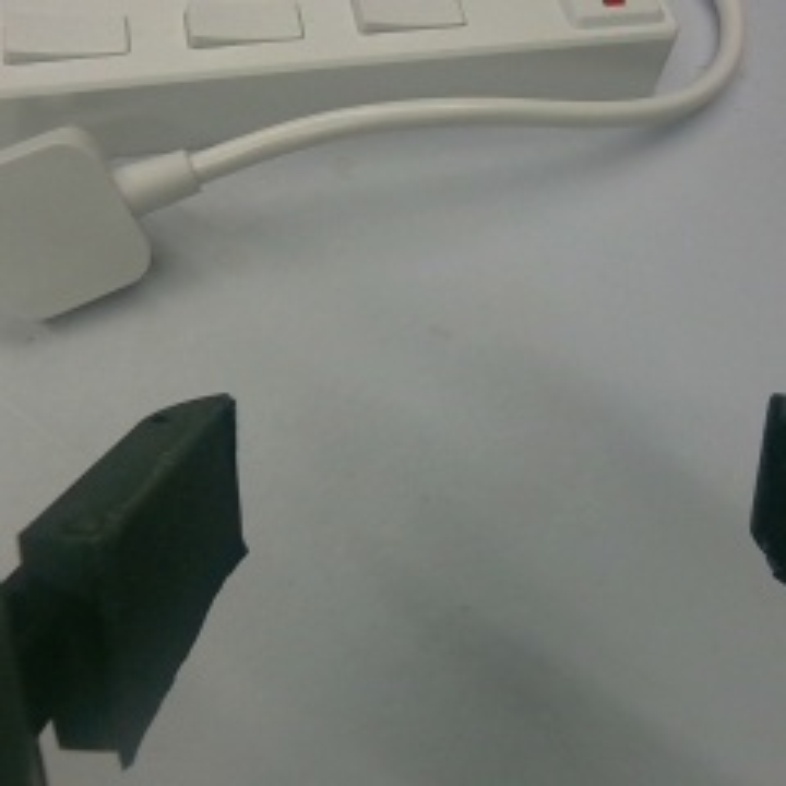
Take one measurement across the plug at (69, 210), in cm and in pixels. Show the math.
Physical size ~ 3.7 cm
Edges: (40, 136), (103, 295)
Apparent size = sqrt((103 - 40)**2 + (295 - 136)**2) = 171 px
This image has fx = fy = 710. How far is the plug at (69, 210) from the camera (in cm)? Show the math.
Distance from the camera = focal length * physical size / apparent size = 710 * 3.7 / 171 = 15.4 cm
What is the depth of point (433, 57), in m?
0.189
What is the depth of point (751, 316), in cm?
19.3
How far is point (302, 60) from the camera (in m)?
0.183
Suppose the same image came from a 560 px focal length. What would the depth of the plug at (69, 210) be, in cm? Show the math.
Distance from the camera = focal length * physical size / apparent size = 560 * 3.7 / 171 = 12.1 cm
